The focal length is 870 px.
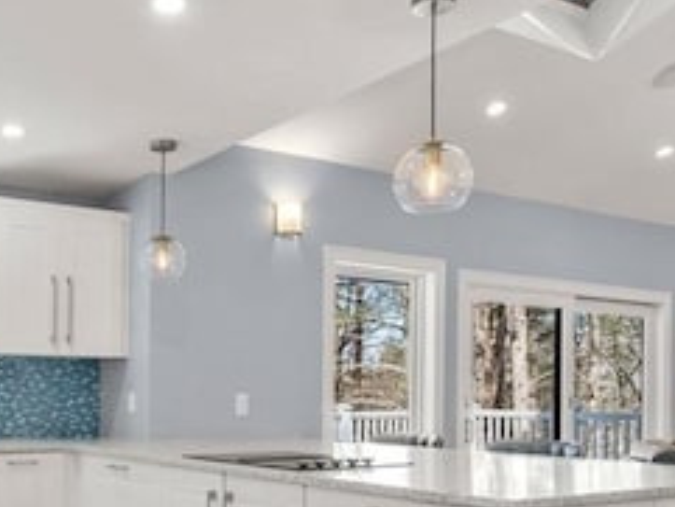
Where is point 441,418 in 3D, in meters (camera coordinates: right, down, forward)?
(0.66, 1.11, 5.98)

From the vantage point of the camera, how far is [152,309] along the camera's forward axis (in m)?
4.57

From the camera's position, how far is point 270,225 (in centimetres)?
520

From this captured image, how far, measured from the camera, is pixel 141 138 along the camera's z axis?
411 cm

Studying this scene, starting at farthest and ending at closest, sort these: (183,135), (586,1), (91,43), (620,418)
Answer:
(620,418), (586,1), (183,135), (91,43)

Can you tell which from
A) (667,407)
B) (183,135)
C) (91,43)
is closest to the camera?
(91,43)

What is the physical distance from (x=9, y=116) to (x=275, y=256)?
76.8 inches

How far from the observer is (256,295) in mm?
5076

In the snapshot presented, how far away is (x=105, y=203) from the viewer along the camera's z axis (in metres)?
5.04

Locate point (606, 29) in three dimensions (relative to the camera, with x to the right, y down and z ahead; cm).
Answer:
(126, -107, 497)

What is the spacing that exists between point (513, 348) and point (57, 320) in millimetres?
3536

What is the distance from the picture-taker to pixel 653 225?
7807 mm

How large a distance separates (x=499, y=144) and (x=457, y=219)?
640mm

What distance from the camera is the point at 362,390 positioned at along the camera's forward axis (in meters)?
5.72

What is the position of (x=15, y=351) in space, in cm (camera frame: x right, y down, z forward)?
(-164, 48, 423)

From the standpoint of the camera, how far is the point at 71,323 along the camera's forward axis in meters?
4.45

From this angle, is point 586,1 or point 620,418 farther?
point 620,418

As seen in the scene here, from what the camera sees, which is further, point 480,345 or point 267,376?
point 480,345

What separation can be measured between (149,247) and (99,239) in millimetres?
510

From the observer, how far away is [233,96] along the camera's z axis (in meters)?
3.69

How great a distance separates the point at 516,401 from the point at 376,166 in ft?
6.98

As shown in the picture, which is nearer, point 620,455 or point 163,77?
point 163,77

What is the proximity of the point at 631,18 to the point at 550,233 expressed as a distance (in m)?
2.32
